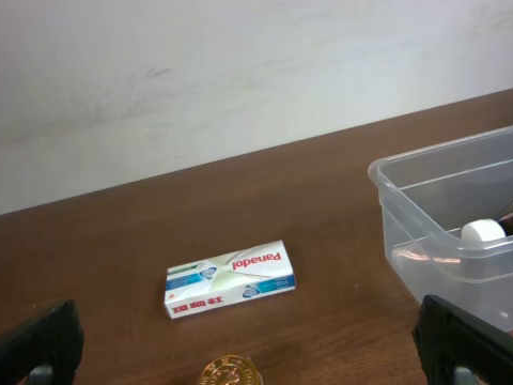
[request] From the camera's view, to sweep the white cap seen at <482, 230> away from the gripper, do you sweep to the right?
[reply] yes
[request] Which direction word would guide someone correctly about where the white cap seen at <482, 230> is relative to the small gold-capped jar seen at <237, 368>, left or right?
[reply] right
